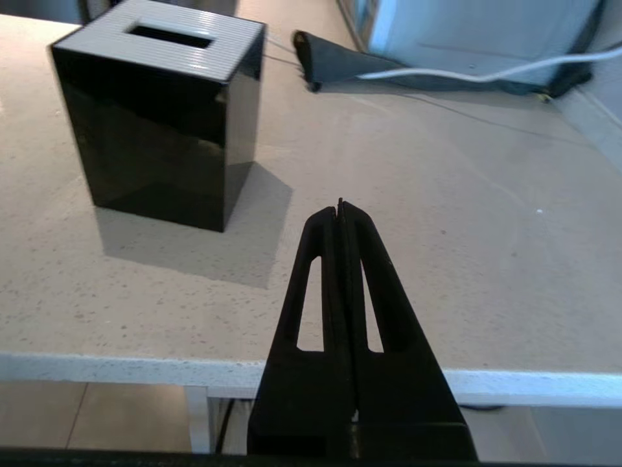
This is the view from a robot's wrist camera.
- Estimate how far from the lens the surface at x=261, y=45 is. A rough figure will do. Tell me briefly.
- The surface at x=261, y=45 sits 38 cm from the camera.
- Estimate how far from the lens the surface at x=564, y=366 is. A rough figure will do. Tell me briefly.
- The surface at x=564, y=366 sits 35 cm from the camera.
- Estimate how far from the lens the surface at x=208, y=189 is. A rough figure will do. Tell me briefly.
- The surface at x=208, y=189 sits 36 cm from the camera.
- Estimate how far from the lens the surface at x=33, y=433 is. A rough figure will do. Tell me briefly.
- The surface at x=33, y=433 sits 98 cm from the camera.
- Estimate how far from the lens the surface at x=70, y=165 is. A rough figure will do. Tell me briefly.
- The surface at x=70, y=165 sits 43 cm from the camera.
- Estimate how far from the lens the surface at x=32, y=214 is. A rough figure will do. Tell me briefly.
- The surface at x=32, y=214 sits 37 cm from the camera.
